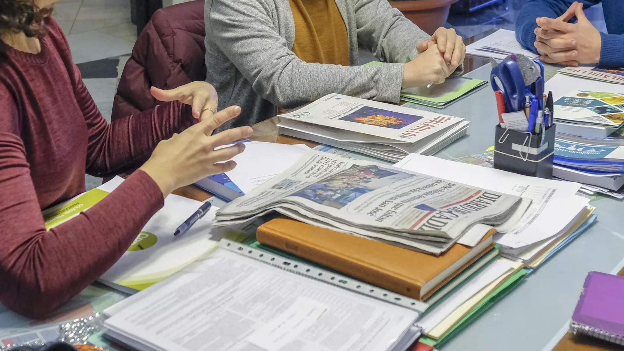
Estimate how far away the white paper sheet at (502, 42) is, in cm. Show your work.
Edge pixels: (466, 48), (538, 56)
Physical size ≈ 19.4 cm
Size in the image = sqrt((538 - 466)^2 + (56 - 48)^2) = 72 px
Focal length ≈ 840 px
Depth = focal length * physical size / size in the image = 840 * 19.4 / 72 = 226.3 cm
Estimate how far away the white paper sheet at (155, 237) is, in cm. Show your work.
Edge pixels: (97, 279), (223, 202)
Physical size ≈ 20.4 cm
Size in the image = sqrt((223 - 97)^2 + (279 - 202)^2) = 148 px
Depth = focal length * physical size / size in the image = 840 * 20.4 / 148 = 115.8 cm
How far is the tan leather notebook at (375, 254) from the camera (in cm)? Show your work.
Edge pixels: (256, 229), (494, 244)
Physical size ≈ 29.7 cm
Size in the image = sqrt((494 - 256)^2 + (244 - 229)^2) = 238 px
Depth = focal length * physical size / size in the image = 840 * 29.7 / 238 = 104.8 cm
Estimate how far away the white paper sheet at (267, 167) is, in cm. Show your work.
Edge pixels: (235, 184), (304, 144)
Physical size ≈ 13.8 cm
Size in the image = sqrt((304 - 235)^2 + (184 - 144)^2) = 80 px
Depth = focal length * physical size / size in the image = 840 * 13.8 / 80 = 144.9 cm
